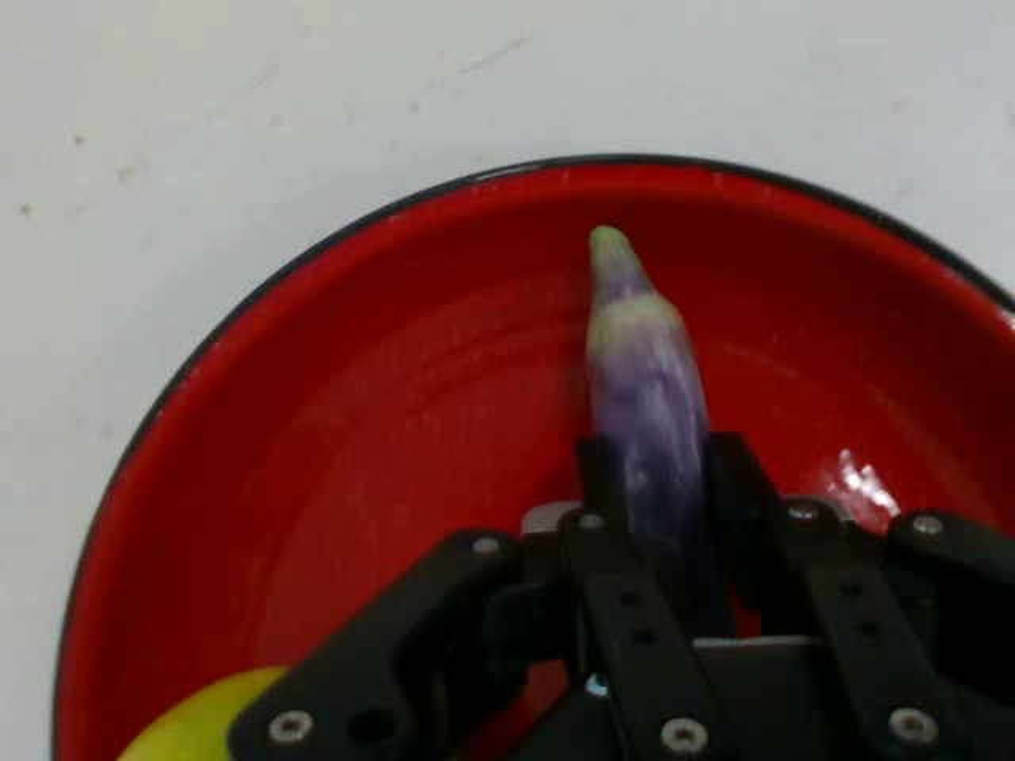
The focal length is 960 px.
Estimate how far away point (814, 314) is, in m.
0.224
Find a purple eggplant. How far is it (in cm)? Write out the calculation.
Pixel: (651, 411)
Endpoints: (609, 439), (708, 424)
Size in pixels = sqrt((708 - 609)**2 + (439 - 424)**2) = 100 px
Physical size ~ 2.0 cm
Distance = focal length * physical size / size in pixels = 960 * 2.0 / 100 = 19.2 cm
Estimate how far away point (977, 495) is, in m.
0.217
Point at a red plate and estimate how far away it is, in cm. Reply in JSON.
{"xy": [389, 400], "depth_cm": 25.0}
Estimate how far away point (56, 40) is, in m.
0.302
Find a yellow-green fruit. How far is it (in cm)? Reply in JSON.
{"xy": [213, 712], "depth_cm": 19.6}
